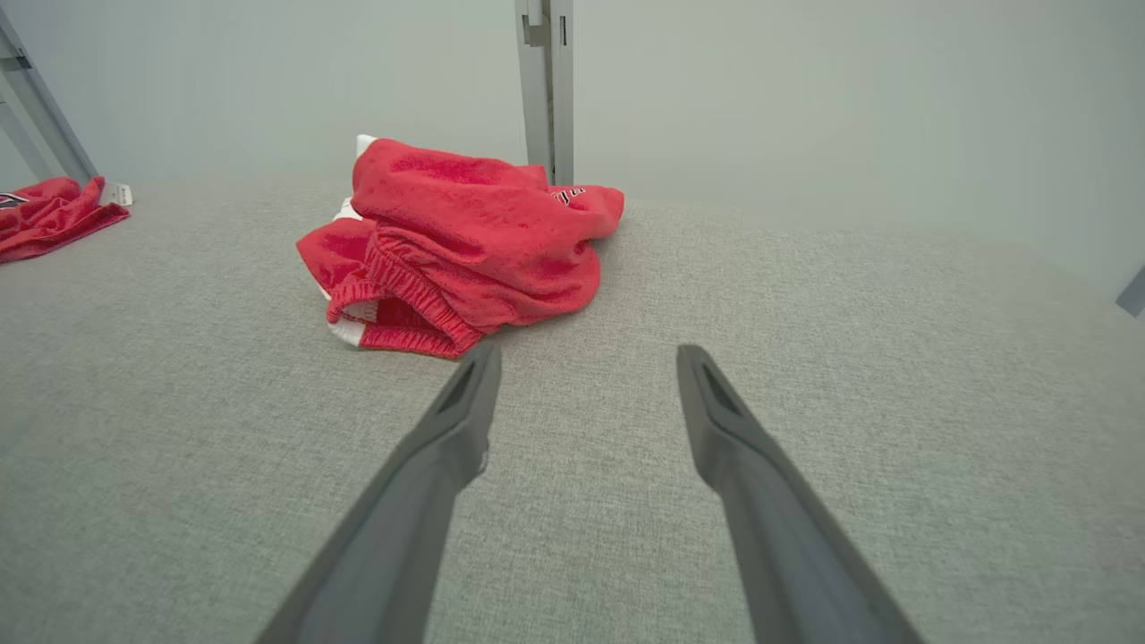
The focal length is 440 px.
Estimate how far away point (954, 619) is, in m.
0.143
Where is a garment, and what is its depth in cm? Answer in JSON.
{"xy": [451, 256], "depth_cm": 21.4}
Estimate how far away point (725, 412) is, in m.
0.083
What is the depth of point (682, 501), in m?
0.176
